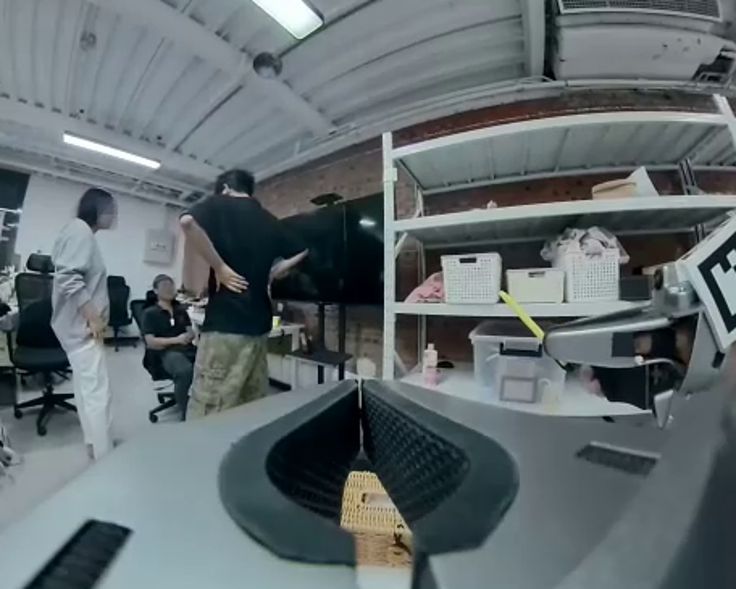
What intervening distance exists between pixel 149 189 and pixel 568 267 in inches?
206.37

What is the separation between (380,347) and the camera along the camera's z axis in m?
1.984

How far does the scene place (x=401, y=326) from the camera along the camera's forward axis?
1.848m

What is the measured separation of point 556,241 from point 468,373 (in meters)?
0.858

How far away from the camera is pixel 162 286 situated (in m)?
1.675

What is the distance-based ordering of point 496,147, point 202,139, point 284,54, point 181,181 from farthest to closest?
point 181,181 > point 202,139 > point 284,54 > point 496,147

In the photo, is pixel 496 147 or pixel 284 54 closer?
pixel 496 147

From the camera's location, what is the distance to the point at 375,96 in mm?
1813

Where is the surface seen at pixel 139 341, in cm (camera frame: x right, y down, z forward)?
(-400.4, 93.9, 334.7)

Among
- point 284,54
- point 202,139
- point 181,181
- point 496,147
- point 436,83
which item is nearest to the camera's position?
point 496,147

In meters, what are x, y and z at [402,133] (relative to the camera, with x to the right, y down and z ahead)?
(0.308, -1.379, 1.810)

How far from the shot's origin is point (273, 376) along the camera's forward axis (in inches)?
101.43

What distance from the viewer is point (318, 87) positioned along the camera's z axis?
1694 mm

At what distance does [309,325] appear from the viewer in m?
2.279

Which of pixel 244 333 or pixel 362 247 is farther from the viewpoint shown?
pixel 362 247

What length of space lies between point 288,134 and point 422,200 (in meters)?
1.860

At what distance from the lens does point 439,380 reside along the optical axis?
1.281 m

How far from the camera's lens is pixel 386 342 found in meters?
1.234

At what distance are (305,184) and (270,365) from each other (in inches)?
79.41

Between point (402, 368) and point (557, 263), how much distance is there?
98.1 cm

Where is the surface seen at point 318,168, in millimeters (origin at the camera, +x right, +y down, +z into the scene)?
(-507, -1290, 2266)

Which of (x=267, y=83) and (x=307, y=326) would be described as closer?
(x=267, y=83)

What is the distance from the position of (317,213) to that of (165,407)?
1961 mm
